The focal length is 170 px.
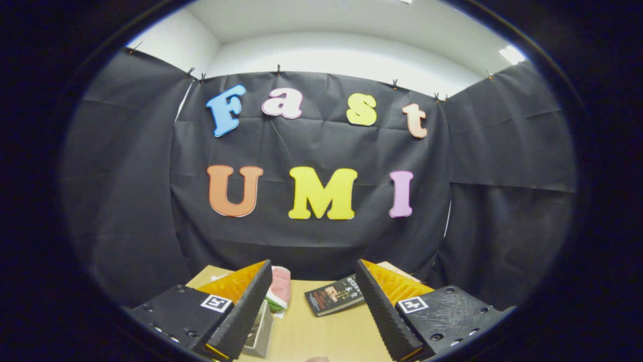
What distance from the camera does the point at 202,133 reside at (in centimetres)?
90.0

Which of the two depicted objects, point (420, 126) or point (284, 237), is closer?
point (284, 237)

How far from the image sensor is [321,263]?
88.3cm

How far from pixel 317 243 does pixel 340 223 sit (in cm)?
17.6

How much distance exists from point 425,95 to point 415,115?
307 millimetres

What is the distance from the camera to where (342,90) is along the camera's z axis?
102.0 centimetres

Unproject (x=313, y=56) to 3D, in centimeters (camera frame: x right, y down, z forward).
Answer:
(-6.5, -112.9, 101.7)

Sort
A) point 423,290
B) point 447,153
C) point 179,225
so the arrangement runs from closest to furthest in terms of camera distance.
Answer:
point 423,290
point 179,225
point 447,153

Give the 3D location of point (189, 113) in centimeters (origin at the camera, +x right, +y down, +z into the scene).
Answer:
(-93.7, -55.6, 87.2)

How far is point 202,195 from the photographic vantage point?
0.861 metres

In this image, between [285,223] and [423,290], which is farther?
[285,223]

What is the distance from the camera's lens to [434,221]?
981mm

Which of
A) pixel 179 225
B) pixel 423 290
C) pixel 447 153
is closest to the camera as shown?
pixel 423 290

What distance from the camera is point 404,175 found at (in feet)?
3.286

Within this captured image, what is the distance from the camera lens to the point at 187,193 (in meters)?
0.835

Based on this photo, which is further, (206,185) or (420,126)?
(420,126)

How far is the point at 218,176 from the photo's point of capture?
0.893 meters

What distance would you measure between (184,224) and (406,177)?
1469mm

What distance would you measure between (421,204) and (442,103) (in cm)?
99.7

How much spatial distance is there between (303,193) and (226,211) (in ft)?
1.533

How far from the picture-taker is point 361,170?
98.7 centimetres

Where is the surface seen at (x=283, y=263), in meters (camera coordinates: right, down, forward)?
(-0.211, 0.528, 0.862)

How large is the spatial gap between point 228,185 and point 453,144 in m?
1.545
